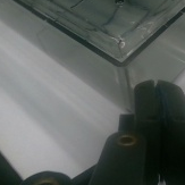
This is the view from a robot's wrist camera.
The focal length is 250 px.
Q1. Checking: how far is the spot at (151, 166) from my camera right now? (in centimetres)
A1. Looks like 7.5cm.

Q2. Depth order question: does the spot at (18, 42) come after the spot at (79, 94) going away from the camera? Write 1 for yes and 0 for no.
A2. 1

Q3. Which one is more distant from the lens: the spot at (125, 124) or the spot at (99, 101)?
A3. That's the spot at (99, 101).

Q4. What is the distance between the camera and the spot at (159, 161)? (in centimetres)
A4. I'd estimate 7.6cm.

